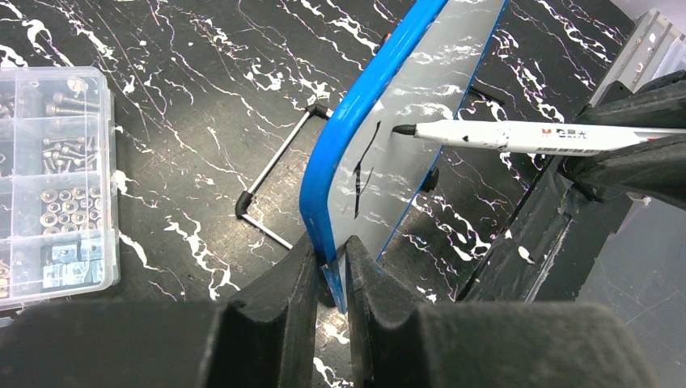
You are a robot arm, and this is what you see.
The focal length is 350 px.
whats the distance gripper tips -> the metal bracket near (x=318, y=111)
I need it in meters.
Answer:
0.279 meters
